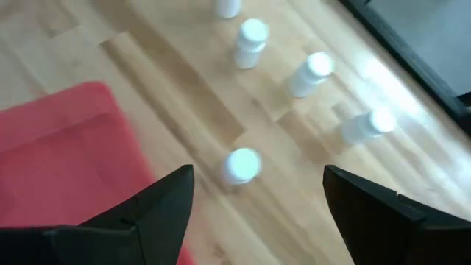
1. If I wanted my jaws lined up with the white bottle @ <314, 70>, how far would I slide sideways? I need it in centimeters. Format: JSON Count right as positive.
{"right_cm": 9.0}
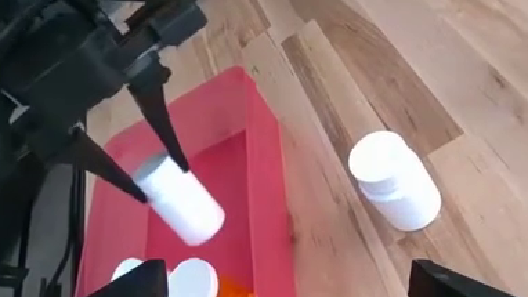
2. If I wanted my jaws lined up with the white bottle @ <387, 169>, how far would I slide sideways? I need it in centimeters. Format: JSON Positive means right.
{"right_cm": 6.8}
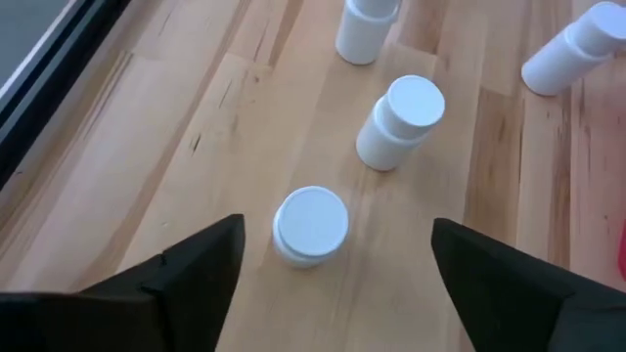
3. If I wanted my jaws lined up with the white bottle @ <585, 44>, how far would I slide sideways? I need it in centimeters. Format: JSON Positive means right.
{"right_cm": 19.4}
